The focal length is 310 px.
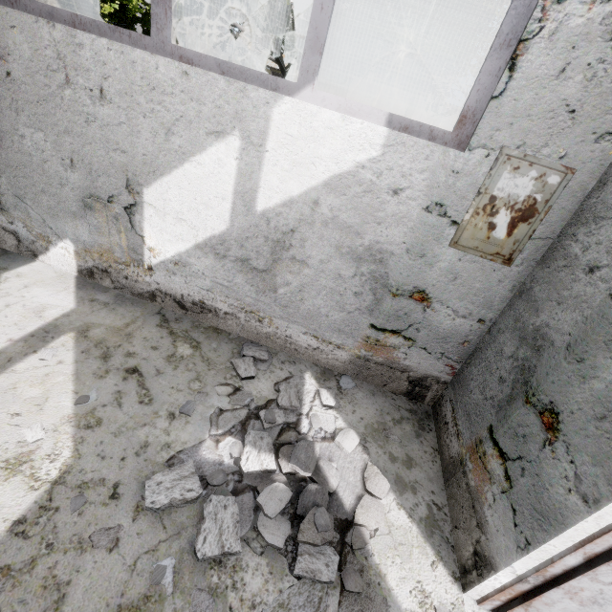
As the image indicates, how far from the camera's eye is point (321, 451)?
2838mm

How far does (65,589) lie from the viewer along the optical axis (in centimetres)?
172

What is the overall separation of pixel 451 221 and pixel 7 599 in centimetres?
386

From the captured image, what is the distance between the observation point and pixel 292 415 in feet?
10.1

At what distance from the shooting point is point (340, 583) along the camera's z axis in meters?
2.07

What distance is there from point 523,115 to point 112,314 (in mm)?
4380

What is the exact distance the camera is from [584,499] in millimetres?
1620

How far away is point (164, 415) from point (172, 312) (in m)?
1.55

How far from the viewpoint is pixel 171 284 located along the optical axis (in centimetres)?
374

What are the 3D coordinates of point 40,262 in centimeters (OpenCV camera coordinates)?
(-351, -57, 404)

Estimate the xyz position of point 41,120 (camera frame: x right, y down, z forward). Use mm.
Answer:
(-2685, -1889, 3107)

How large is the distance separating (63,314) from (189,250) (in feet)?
5.14

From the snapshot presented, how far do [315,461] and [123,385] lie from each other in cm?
190

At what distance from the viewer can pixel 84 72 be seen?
2.80 meters

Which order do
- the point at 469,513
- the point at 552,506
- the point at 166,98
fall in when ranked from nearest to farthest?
1. the point at 552,506
2. the point at 469,513
3. the point at 166,98

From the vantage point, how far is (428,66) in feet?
24.2

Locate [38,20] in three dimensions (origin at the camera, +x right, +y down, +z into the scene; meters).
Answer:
(-2.34, -2.50, 2.68)

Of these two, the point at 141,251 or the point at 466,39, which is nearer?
the point at 141,251

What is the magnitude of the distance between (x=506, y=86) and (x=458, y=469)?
123 inches

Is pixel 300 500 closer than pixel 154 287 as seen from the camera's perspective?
Yes

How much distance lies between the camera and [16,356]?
2.83 metres

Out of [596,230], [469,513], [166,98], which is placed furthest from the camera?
[166,98]

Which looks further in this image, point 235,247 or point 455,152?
point 235,247
